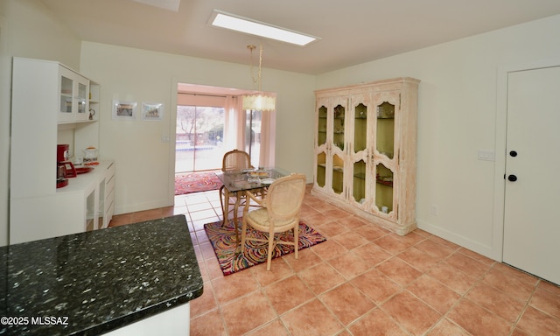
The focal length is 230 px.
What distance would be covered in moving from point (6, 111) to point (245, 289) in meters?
2.42

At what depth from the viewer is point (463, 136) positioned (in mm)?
2816

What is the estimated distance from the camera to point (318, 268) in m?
2.38

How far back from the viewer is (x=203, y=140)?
7055 millimetres

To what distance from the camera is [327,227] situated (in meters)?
3.31

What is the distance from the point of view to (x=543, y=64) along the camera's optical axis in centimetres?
222

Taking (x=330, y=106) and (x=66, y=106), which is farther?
(x=330, y=106)

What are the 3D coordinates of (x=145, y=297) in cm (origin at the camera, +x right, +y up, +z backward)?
(-37, -36, -64)

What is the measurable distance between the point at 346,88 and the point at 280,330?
338 centimetres

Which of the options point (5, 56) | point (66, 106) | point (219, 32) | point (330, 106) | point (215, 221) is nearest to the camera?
point (5, 56)

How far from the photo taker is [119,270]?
30.0 inches

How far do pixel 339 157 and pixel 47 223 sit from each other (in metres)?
3.72

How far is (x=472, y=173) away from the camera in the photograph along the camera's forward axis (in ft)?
9.09

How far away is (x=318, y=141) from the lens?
178 inches

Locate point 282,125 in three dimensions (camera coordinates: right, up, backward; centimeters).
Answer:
(5, 89, -489)

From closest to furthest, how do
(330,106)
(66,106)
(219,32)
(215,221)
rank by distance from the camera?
(66,106) < (219,32) < (215,221) < (330,106)

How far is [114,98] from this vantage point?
3.41 m

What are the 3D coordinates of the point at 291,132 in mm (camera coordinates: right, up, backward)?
(254, 761, -5031)

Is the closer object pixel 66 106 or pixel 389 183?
pixel 66 106

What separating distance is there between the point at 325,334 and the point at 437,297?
3.57ft

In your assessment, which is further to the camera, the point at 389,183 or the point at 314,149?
the point at 314,149

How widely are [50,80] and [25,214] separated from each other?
44.7 inches

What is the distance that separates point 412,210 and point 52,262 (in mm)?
3613
